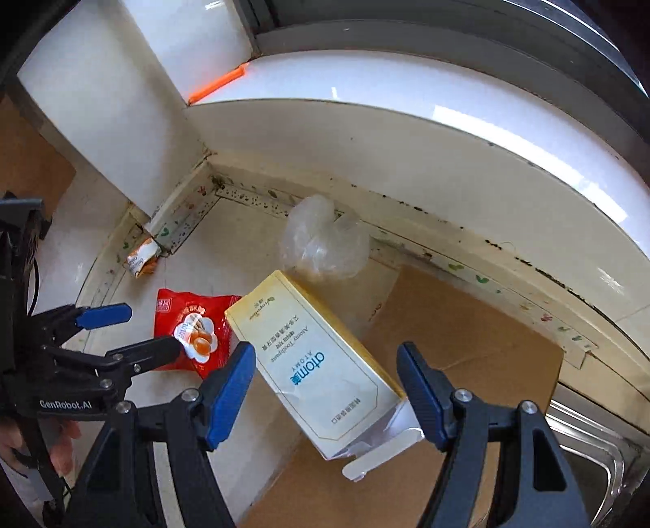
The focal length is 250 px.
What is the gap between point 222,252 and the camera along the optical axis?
0.761 feet

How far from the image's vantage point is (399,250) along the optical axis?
0.192 meters

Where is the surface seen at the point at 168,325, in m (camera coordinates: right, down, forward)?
(-0.124, 0.037, 0.166)

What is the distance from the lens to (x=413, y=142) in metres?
0.115

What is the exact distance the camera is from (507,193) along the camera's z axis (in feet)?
0.337

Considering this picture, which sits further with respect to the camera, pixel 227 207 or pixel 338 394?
pixel 227 207

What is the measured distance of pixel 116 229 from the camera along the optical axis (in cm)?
24.6

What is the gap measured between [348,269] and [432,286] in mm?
65

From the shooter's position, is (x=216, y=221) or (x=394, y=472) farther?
(x=216, y=221)

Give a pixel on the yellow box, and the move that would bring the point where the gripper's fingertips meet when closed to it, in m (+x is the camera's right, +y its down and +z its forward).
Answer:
(313, 362), offset (-0.008, 0.008, -0.002)

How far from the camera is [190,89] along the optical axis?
168mm

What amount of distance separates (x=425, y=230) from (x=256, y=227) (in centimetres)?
15.7

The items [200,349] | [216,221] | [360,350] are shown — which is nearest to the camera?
[360,350]

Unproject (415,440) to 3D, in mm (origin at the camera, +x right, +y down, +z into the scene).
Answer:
(43, 77, 95)

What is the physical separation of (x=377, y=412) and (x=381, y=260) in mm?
121

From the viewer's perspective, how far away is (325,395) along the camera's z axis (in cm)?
11.6

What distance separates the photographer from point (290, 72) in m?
0.150

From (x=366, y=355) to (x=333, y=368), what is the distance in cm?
2.0

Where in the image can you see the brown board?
[459,337]
